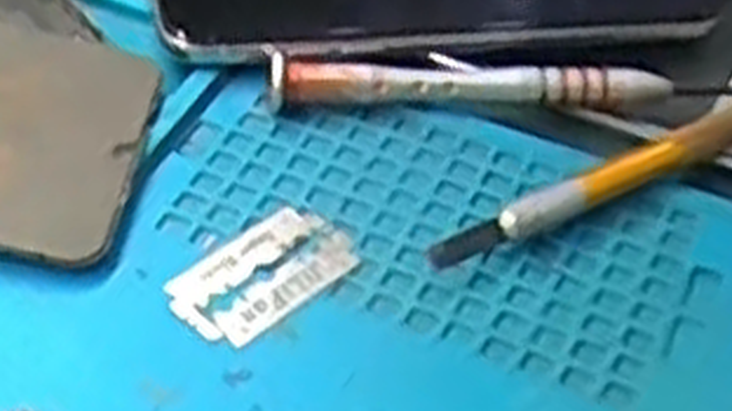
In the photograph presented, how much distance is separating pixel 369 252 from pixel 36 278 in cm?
7.0

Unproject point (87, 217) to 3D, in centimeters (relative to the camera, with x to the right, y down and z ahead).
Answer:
(-5.6, 0.2, 29.1)

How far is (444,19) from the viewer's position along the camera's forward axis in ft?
1.504

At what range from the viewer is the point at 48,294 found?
282 mm

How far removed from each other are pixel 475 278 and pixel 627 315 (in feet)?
0.101

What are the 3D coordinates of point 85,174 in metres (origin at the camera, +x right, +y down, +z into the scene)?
(-0.058, -0.006, 0.299)

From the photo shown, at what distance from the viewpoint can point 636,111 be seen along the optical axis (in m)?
0.345

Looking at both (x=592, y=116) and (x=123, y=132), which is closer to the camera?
(x=123, y=132)

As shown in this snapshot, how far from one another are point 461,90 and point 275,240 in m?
0.063

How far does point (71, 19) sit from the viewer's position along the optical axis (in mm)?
338

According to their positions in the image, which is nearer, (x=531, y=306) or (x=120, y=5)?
(x=531, y=306)

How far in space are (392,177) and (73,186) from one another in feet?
0.237

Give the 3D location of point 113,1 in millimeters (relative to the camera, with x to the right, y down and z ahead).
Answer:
(-62, -51, 354)

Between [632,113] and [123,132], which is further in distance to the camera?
[632,113]

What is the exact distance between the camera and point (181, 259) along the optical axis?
0.295m

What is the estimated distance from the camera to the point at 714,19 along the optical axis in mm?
371

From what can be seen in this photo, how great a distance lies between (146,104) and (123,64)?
0.015 m

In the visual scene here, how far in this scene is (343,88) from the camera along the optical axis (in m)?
0.333

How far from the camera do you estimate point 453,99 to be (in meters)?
0.338

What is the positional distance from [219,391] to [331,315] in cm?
3.1

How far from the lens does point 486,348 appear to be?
29.0cm
